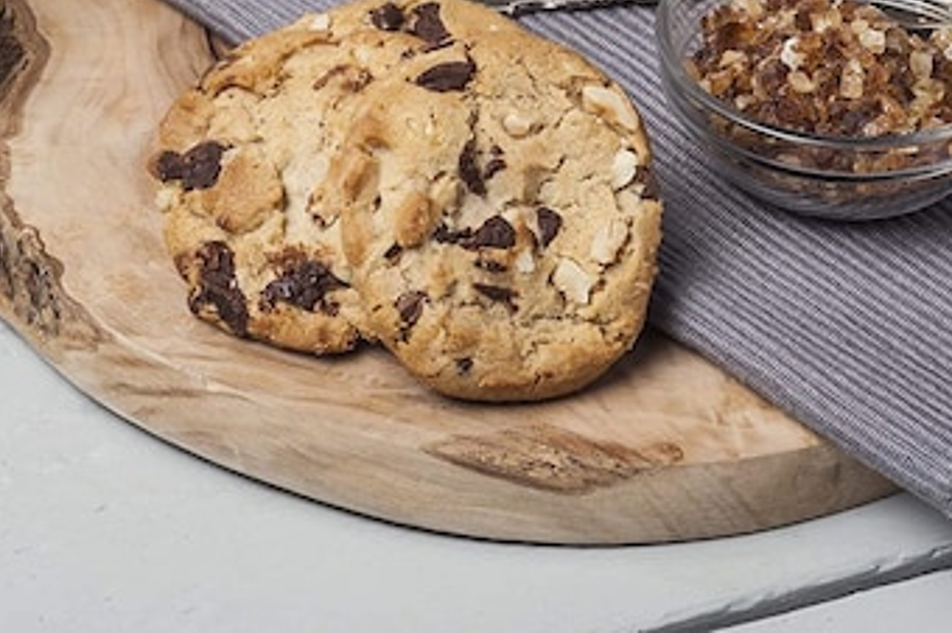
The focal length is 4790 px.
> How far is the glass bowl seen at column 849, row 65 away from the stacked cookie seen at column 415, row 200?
From the glass bowl seen at column 849, row 65 to the stacked cookie seen at column 415, row 200 it is 99 millimetres.
